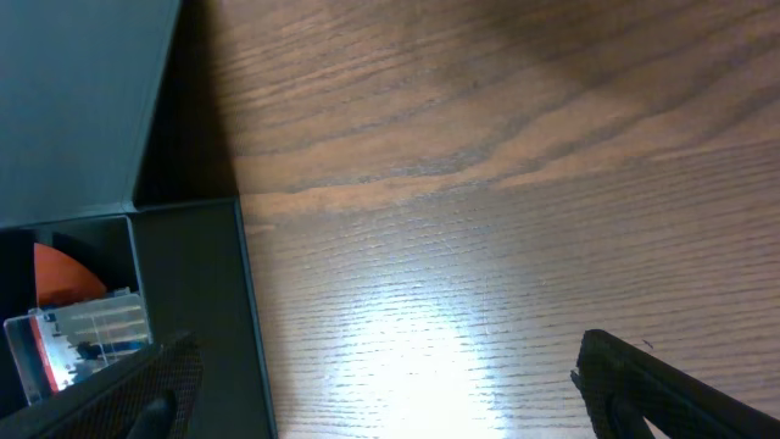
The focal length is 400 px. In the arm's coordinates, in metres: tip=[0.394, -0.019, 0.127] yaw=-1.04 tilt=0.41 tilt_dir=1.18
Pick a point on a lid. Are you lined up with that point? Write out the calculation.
Lid: pixel (82, 46)
Spot straight below the gripper: (449, 254)
Offset right in the picture ≈ -0.228 m
Offset up in the picture ≈ 0.123 m
Picture right, in the arm's axes = (cos(yaw), sin(yaw)) = (cos(-1.04), sin(-1.04)) = (0.506, -0.862)
Picture up, in the arm's axes = (-sin(yaw), cos(yaw)) = (0.862, 0.506)
Move = offset right · picture right + offset up · picture up = -0.228 · (0.506, -0.862) + 0.123 · (0.862, 0.506) = (-0.009, 0.259) m
Target = tip + move = (0.394, -0.019) + (-0.009, 0.259) = (0.385, 0.240) m
Length of the move = √((-0.009)² + 0.259²) = 0.259 m
Lined up (within 0.02 m)? 0.259 ≥ 0.02, so no
